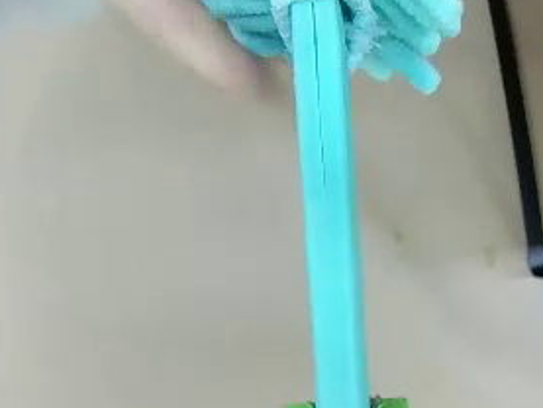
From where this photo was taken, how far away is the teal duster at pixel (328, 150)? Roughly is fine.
About 13 cm.
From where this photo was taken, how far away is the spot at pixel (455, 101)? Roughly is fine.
About 42 cm.
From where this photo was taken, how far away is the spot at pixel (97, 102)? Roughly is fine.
About 46 cm.
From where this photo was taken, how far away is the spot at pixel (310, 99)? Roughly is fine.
About 13 cm.
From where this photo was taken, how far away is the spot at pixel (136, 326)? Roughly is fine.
About 44 cm.
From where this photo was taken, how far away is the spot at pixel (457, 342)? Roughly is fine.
About 41 cm.
